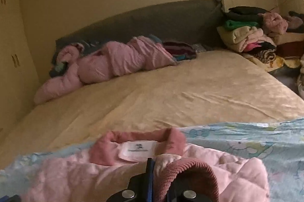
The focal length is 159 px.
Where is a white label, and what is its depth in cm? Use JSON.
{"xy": [137, 148], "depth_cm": 39.0}
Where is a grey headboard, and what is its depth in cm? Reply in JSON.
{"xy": [159, 19], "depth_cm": 143.8}
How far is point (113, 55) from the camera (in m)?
1.063
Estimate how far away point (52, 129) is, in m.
0.675
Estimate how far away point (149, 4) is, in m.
1.463
